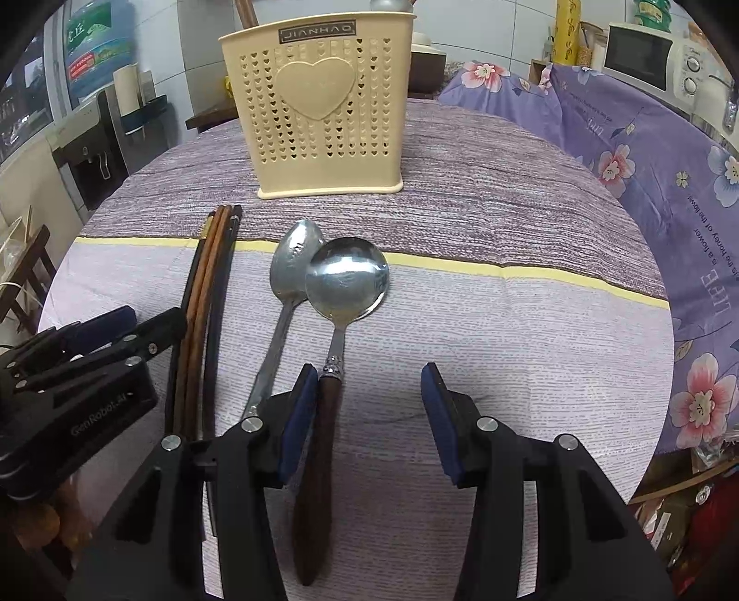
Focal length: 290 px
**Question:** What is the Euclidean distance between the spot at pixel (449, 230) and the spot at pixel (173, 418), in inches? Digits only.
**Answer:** 8.4

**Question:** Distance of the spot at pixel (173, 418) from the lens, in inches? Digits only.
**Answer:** 4.3

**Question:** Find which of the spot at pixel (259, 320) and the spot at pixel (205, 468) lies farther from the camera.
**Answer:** spot at pixel (259, 320)

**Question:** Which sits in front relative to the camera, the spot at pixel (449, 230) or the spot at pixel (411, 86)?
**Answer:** spot at pixel (449, 230)

